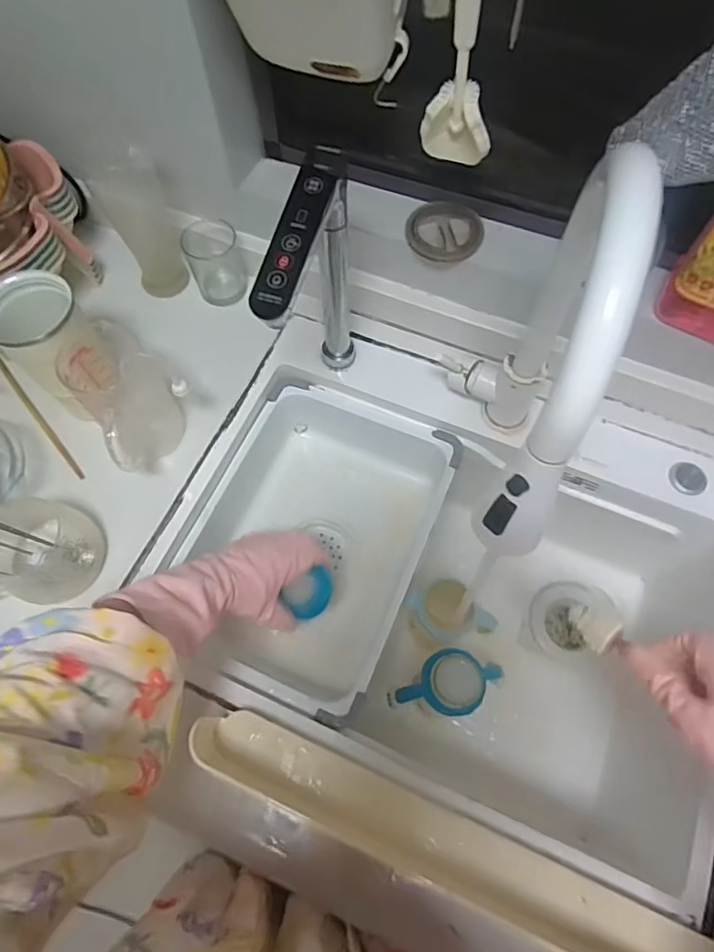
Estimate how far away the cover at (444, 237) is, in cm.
60.0
